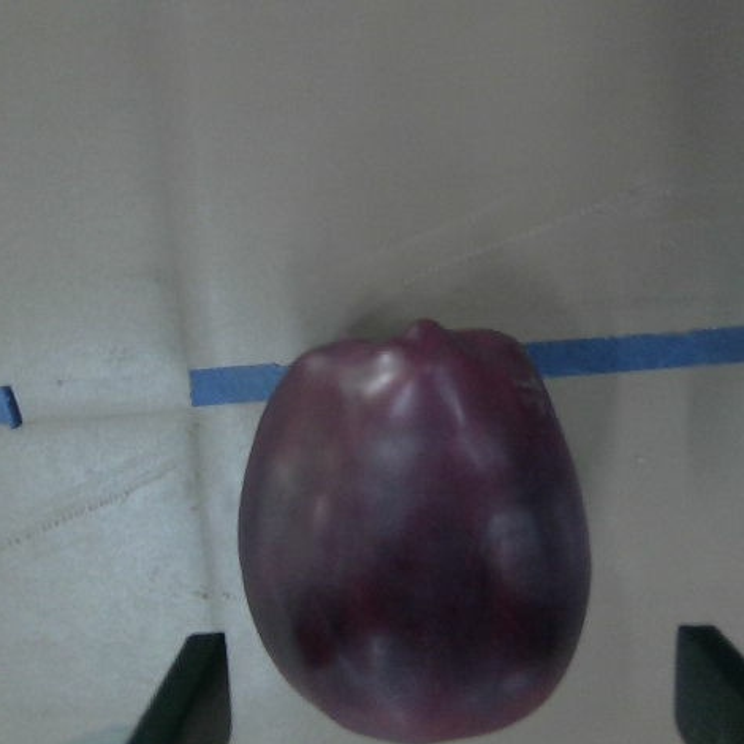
Q1. Aligning with the dark purple-maroon apple. Lateral correction? Vertical correction (millimeters)? Return JSON. Use signs: + is right and up.
A1. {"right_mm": -7, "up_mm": 25}

